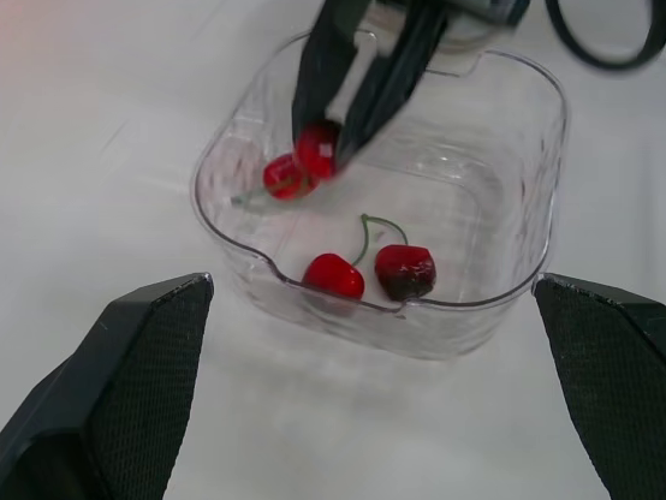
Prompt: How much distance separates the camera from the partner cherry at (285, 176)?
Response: 10.4 in

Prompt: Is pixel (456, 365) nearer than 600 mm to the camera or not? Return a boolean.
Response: true

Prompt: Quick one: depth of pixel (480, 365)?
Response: 9.0 in

